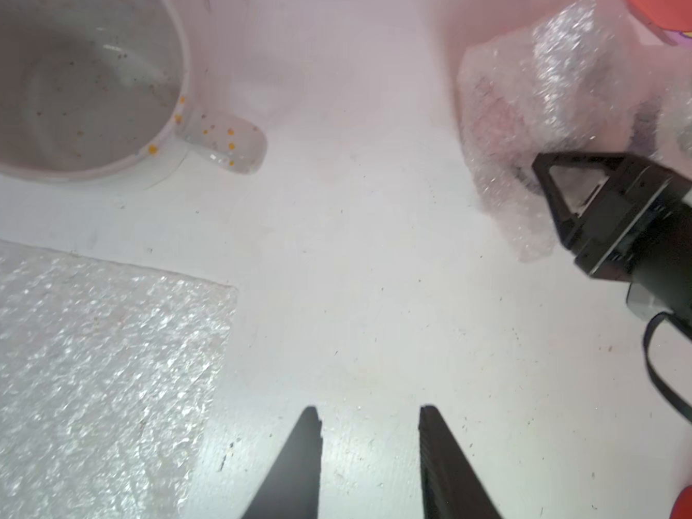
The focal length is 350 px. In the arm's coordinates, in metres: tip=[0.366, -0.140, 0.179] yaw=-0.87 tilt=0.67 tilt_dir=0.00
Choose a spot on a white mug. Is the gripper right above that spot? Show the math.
White mug: at (32, 60)
Going straight down, the gripper lands at: (261, 316)
Offset right in the picture ≈ -0.120 m
Offset up in the picture ≈ 0.139 m
Picture right, in the arm's axes = (cos(yaw), sin(yaw)) = (cos(-0.87), sin(-0.87)) = (0.645, -0.764)
Picture up, in the arm's axes = (-sin(yaw), cos(yaw)) = (0.764, 0.645)
Move = offset right * picture right + offset up * picture up = -0.120 * (0.645, -0.764) + 0.139 * (0.764, 0.645) = (0.029, 0.181) m
Target = tip + move = (0.366, -0.140) + (0.029, 0.181) = (0.395, 0.041) m
Distance to move = sqrt(0.029^2 + 0.181^2) = 0.183 m
Lined up (within 0.02 m)? 0.183 >= 0.02, so no
